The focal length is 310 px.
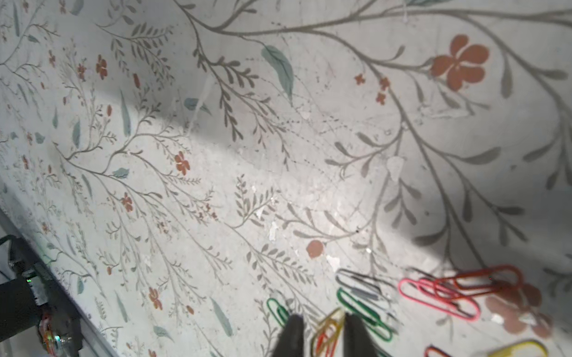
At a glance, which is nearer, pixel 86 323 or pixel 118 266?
pixel 118 266

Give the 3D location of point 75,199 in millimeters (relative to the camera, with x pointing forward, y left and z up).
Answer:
(334, 200, -17)

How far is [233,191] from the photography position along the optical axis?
17.4 centimetres

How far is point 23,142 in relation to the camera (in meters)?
0.407

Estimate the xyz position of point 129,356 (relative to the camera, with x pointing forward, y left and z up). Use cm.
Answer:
(33.1, 14.5, -15.7)

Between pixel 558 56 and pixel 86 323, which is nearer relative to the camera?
pixel 558 56

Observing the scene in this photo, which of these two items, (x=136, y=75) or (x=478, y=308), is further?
(x=136, y=75)

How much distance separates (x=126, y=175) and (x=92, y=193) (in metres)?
0.072

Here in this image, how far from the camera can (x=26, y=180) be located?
17.09 inches

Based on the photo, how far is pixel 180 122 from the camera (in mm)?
192

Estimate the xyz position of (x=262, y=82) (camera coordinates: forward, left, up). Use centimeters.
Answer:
(14.3, 1.0, 4.2)

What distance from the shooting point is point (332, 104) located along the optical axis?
12.1cm

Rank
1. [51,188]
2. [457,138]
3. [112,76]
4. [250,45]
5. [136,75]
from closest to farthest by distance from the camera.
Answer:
[457,138], [250,45], [136,75], [112,76], [51,188]

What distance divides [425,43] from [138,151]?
0.202 metres

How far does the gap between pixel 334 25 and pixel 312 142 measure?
0.045 meters

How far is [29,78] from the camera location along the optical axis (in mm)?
345

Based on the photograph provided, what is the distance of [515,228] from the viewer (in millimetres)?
88

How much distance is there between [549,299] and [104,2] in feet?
0.914

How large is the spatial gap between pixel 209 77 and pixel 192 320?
0.523 ft

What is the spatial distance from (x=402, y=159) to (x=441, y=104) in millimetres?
22

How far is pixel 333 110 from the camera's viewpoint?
122 mm

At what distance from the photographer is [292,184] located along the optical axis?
14.5 cm

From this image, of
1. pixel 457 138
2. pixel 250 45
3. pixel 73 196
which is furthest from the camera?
pixel 73 196
